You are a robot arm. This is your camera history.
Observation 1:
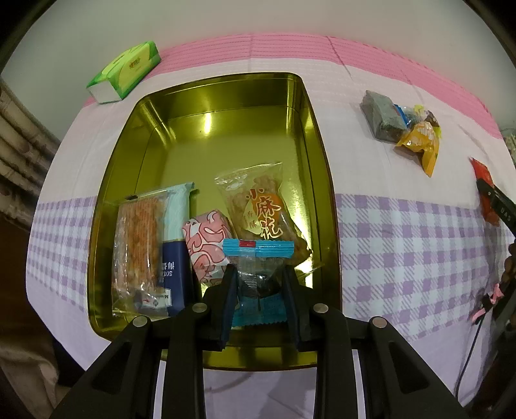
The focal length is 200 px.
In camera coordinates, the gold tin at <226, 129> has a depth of 19.3 centimetres.
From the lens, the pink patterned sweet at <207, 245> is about 13.0 centimetres away.
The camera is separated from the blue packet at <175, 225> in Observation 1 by 14.5 centimetres.
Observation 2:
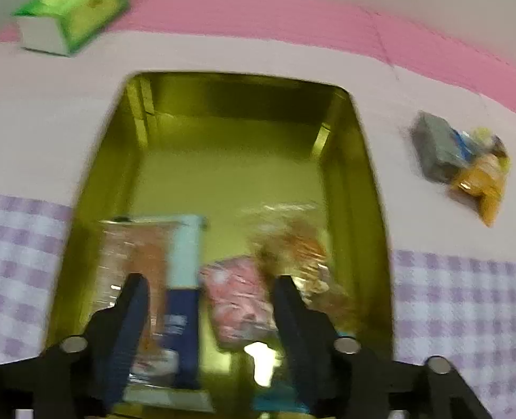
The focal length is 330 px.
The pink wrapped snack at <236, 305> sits 17.2 centimetres from the camera.
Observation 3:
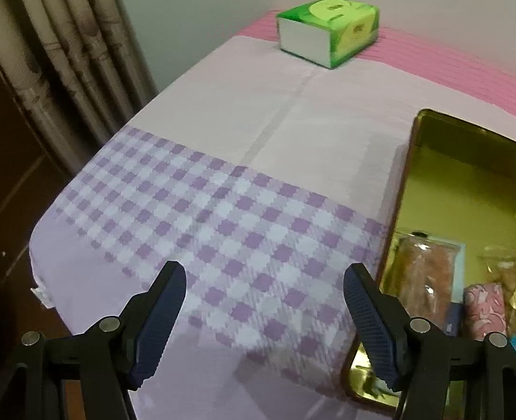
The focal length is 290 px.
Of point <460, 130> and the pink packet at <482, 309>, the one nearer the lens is the pink packet at <482, 309>.
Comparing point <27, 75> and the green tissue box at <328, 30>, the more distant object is point <27, 75>.
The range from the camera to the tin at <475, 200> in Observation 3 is 21.4 centimetres.
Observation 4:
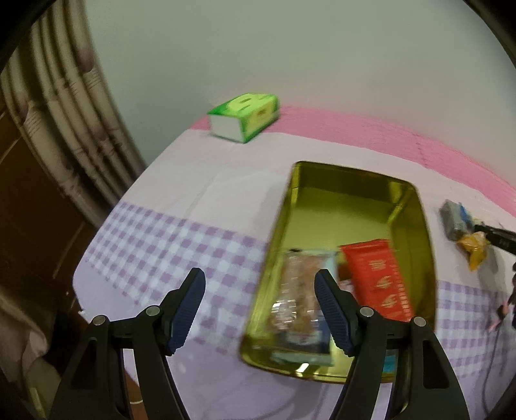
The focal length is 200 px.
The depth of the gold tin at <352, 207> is 25.2 centimetres.
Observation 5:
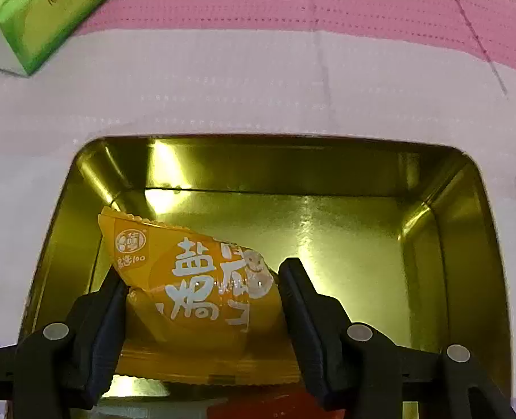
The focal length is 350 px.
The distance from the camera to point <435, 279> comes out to 15.8 centimetres.
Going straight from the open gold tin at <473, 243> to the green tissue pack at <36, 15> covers 32.4 centimetres.
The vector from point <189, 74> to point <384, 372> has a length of 21.2 centimetres.
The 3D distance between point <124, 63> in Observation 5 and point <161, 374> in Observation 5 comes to 21.6 centimetres.
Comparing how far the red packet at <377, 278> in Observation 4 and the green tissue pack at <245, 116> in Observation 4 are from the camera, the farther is the green tissue pack.
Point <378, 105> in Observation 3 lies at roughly 29.6 centimetres from the camera.
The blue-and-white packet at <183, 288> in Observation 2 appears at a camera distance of 18.0 centimetres.
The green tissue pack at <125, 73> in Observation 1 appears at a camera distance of 22.3 centimetres.
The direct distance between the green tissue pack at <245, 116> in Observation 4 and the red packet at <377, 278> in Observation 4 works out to 33.4 centimetres.
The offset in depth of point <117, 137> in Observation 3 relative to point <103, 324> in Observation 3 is 24.5 centimetres.
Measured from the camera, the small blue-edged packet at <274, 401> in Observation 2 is 16.7 centimetres away.
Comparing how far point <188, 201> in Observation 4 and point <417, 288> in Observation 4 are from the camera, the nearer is point <417, 288> in Observation 4.
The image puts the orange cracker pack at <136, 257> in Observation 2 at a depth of 16.9 centimetres.
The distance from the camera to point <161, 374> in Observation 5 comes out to 10.3 centimetres.
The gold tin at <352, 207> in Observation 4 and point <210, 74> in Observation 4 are 51.5 centimetres apart.
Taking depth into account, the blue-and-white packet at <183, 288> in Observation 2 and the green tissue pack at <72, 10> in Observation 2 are 32.7 centimetres apart.
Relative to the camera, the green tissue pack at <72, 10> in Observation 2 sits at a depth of 27.3 centimetres.
